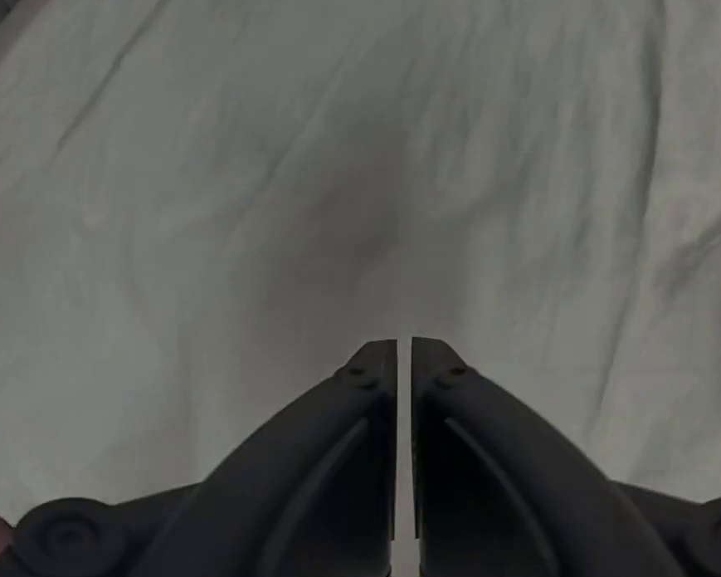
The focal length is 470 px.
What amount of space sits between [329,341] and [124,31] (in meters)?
0.431

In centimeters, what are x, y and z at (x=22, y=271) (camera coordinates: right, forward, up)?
(-28.3, 33.8, -0.6)

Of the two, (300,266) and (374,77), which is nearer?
(300,266)

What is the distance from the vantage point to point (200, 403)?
0.258 meters

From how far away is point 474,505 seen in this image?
76 millimetres

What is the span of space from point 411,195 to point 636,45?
187 mm

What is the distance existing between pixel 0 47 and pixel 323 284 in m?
0.754

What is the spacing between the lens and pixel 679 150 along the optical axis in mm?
219

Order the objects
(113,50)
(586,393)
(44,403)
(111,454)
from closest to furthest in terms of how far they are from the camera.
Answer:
(586,393), (111,454), (44,403), (113,50)

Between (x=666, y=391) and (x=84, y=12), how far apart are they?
72.8 centimetres

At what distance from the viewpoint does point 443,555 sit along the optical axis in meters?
0.089

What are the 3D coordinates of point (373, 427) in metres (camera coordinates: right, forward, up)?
(0.002, 0.093, -0.028)

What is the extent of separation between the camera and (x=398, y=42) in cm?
30.5

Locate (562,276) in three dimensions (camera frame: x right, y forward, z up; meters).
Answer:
(0.100, 0.223, 0.003)

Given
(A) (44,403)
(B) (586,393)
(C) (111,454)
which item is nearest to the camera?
(B) (586,393)

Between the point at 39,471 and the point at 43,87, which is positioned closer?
the point at 39,471

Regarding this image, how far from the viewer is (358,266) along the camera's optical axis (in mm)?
258

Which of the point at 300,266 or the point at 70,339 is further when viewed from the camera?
the point at 70,339

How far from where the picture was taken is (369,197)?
0.886ft

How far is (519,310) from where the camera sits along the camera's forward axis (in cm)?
22.5

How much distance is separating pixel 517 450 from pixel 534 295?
16.8 centimetres

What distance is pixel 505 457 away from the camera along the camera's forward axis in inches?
2.73
